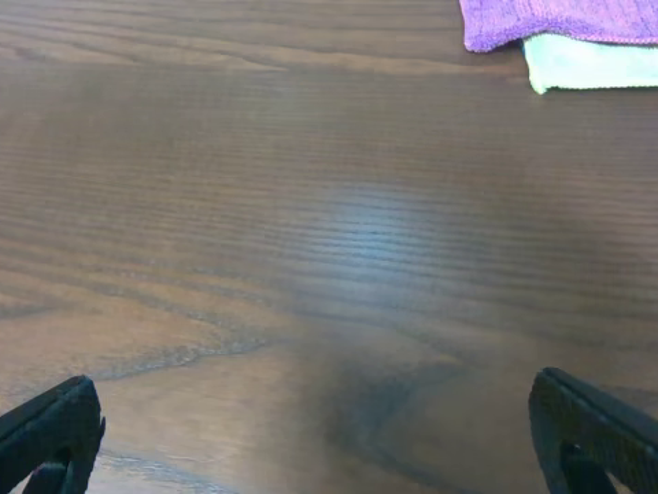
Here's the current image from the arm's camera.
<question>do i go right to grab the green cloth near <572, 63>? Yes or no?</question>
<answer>Yes</answer>
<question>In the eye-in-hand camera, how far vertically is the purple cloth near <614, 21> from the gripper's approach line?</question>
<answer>8.3 centimeters up</answer>
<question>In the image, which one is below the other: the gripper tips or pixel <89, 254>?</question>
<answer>The gripper tips</answer>
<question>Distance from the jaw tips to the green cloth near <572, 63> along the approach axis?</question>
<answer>~20.8 centimeters</answer>
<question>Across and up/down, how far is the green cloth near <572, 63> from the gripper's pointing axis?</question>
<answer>15.5 centimeters right / 6.1 centimeters up</answer>
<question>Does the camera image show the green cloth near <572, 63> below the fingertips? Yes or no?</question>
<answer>No</answer>
